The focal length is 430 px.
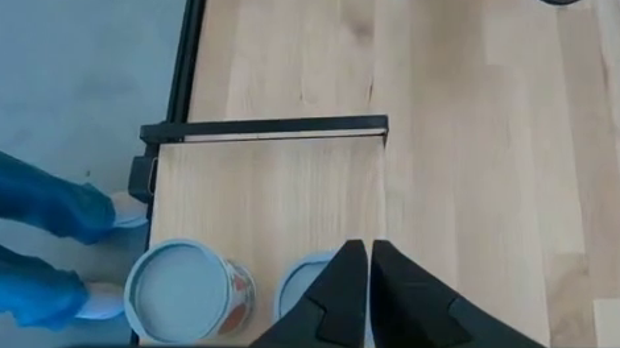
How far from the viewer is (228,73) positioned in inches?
22.78

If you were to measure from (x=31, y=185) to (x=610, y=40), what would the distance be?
1.177 metres

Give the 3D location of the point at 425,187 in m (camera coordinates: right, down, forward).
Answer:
(0.136, 0.017, 0.500)

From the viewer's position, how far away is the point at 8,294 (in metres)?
0.965

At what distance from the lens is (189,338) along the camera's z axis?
0.834 feet

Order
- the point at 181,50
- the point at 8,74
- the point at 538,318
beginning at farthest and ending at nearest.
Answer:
the point at 8,74
the point at 181,50
the point at 538,318

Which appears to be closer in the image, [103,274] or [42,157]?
[103,274]

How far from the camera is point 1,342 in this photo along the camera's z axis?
4.176ft

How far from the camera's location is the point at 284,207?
355 millimetres

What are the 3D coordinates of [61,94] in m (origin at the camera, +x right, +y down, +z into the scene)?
(-0.876, -0.280, 1.533)

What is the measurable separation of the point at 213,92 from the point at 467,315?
54.3 centimetres

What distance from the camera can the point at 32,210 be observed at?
106.0cm

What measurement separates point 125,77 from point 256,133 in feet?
4.476

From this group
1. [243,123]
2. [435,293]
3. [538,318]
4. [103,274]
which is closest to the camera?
[435,293]

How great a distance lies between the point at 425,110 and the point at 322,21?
18.8cm

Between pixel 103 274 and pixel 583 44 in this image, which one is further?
pixel 103 274

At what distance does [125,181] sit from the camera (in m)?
1.399

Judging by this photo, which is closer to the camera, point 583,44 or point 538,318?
point 538,318

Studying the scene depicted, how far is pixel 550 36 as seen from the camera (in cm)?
55.0

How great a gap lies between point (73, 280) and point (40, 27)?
40.57 inches

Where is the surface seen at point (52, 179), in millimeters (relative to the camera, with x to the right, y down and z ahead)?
(-665, 17, 1112)

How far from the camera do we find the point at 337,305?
70 millimetres

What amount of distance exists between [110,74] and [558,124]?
4.813 ft
